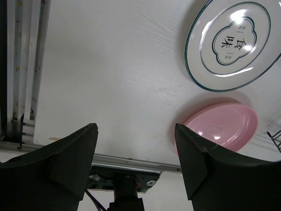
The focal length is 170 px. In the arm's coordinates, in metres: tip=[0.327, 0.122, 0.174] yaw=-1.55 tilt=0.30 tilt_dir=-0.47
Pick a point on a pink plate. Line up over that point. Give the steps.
Pink plate: at (224, 125)
Spot straight below the gripper: (123, 61)
Gap right in the image ≈ 0.229 m
Gap up in the image ≈ -0.176 m
Image right, in the arm's axes = (cos(yaw), sin(yaw)) = (cos(-1.55), sin(-1.55)) = (0.021, -1.000)
Image up, in the arm's axes = (-sin(yaw), cos(yaw)) = (1.000, 0.021)
Move = gap right × image right + gap up × image up = 0.229 × (0.021, -1.000) + (-0.176) × (1.000, 0.021) = (-0.171, -0.233) m
Target = tip + move = (0.327, 0.122) + (-0.171, -0.233) = (0.156, -0.111) m
Length of the move = √((-0.171)² + (-0.233)²) = 0.289 m
Lined up before moving (within 0.02 m)? 0.289 ≥ 0.02, so no
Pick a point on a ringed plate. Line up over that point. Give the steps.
Ringed plate: at (232, 41)
Spot straight below the gripper: (123, 61)
Gap right in the image ≈ 0.181 m
Gap up in the image ≈ 0.023 m
Image right, in the arm's axes = (cos(yaw), sin(yaw)) = (cos(-1.55), sin(-1.55)) = (0.021, -1.000)
Image up, in the arm's axes = (-sin(yaw), cos(yaw)) = (1.000, 0.021)
Move = gap right × image right + gap up × image up = 0.181 × (0.021, -1.000) + 0.023 × (1.000, 0.021) = (0.027, -0.181) m
Target = tip + move = (0.327, 0.122) + (0.027, -0.181) = (0.354, -0.059) m
Length of the move = √(0.027² + (-0.181)²) = 0.183 m
Lined up before moving (within 0.02 m)? 0.183 ≥ 0.02, so no
